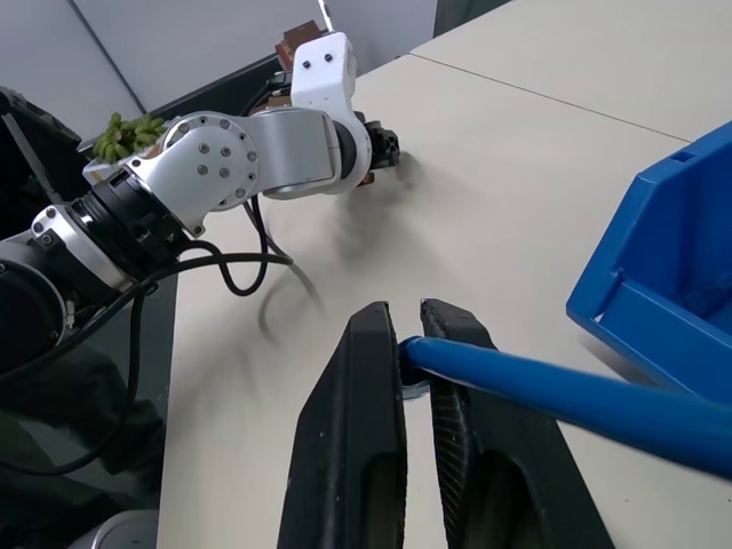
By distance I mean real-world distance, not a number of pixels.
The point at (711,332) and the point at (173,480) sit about 0.252 m from each other.
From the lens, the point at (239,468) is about 0.239 m away.
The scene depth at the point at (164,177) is 0.242 m.
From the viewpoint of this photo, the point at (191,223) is 0.259 m away.
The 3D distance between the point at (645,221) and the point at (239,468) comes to 0.221 m.
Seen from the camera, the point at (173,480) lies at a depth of 0.241 m.
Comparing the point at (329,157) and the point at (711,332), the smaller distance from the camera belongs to the point at (711,332).
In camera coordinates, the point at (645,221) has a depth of 0.160 m.
